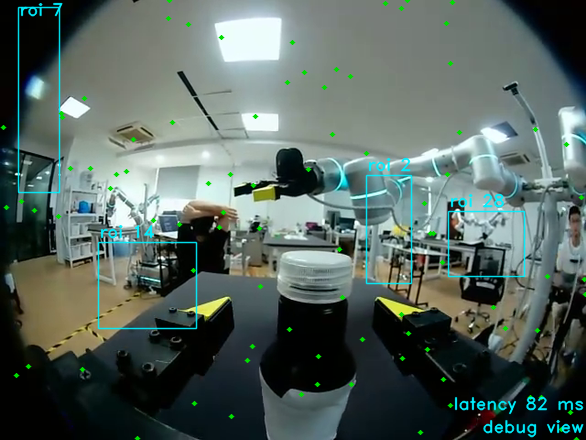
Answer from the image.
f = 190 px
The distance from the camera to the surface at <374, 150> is three hundred five centimetres.
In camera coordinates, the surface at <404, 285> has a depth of two hundred ninety-five centimetres.
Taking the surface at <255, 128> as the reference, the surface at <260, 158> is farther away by one hundred four centimetres.
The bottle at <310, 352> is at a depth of eight centimetres.
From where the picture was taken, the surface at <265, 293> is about fifty-five centimetres away.
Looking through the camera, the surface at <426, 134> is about two hundred sixteen centimetres away.
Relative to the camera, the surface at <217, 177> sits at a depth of three hundred ninety-two centimetres.
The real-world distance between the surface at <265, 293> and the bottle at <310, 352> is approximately fifty-one centimetres.
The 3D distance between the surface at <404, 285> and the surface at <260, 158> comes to three hundred fifty-eight centimetres.
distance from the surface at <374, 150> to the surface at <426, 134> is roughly one hundred five centimetres
